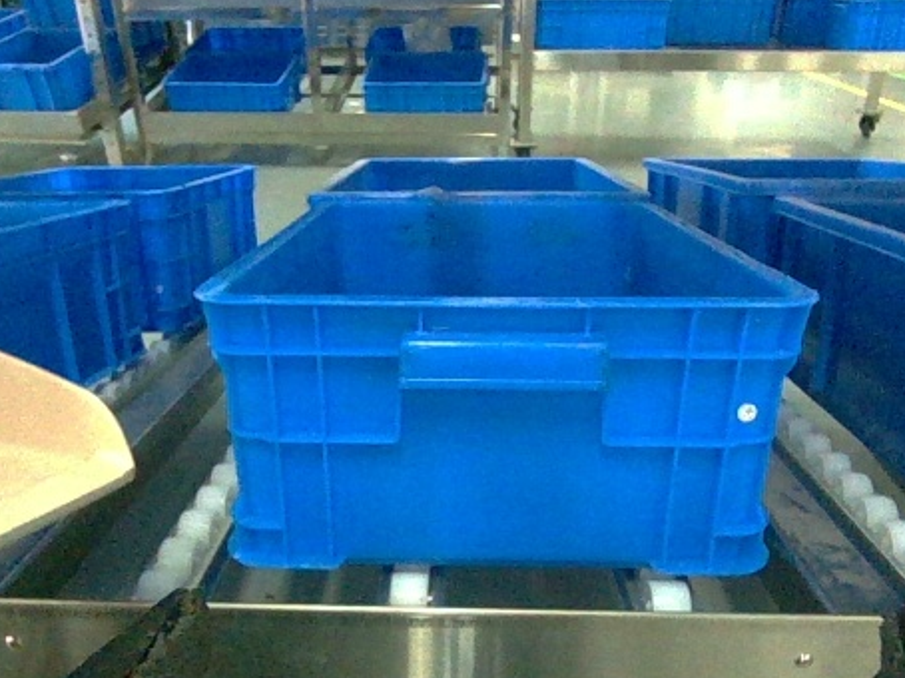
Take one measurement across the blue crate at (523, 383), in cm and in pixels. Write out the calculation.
True size ~ 28.7 cm
Edge pixels: (226, 379), (780, 387)
Size in pixels = sqrt((780 - 226)**2 + (387 - 379)**2) = 554 px
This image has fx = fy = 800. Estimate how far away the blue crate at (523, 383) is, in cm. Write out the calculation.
Distance from the camera = focal length * true size / size in pixels = 800 * 28.7 / 554 = 41.4 cm
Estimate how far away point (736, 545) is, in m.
0.445
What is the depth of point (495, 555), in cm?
44.9
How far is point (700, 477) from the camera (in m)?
0.428
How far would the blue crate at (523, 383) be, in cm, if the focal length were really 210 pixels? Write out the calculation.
Distance from the camera = focal length * true size / size in pixels = 210 * 28.7 / 554 = 10.9 cm
